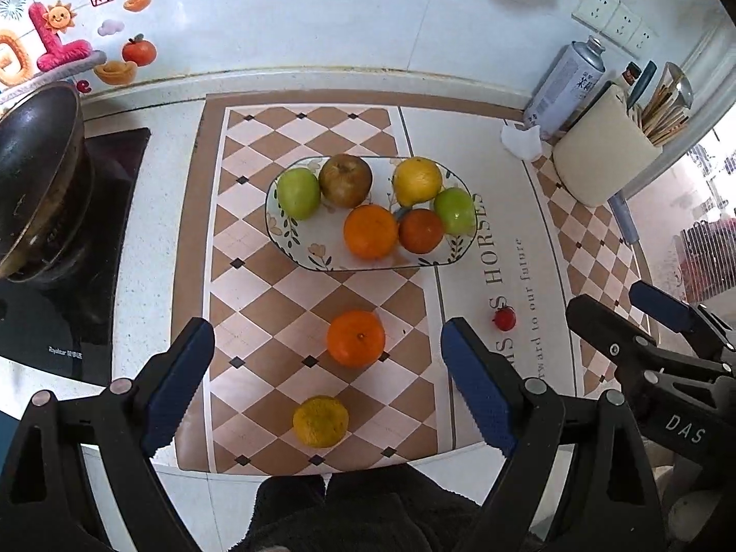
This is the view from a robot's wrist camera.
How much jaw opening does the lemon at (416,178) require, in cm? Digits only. 6.5
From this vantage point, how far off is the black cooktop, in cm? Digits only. 31.5
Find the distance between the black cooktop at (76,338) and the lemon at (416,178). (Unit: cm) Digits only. 50.6
